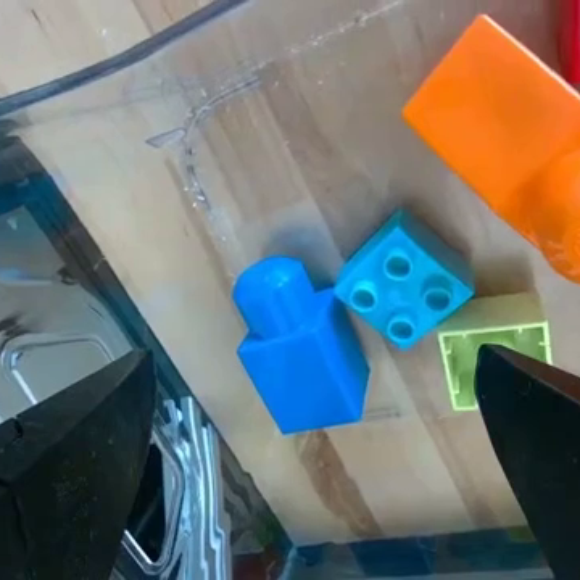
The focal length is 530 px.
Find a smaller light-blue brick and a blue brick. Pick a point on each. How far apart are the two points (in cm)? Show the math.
Smaller light-blue brick: pixel (405, 284), depth ~ 16.5 cm
Blue brick: pixel (302, 355), depth ~ 17.7 cm
Offset in the image plane ~ 4.0 cm
Depth offset = 17.7 - 16.5 = 1.2 cm
Total distance = sqrt(offset in the image plane**2 + depth offset**2) = sqrt(4.0**2 + 1.2**2) = 4.2 cm
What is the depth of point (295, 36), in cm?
16.1
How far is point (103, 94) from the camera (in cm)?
18.8
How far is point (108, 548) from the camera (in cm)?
8.3
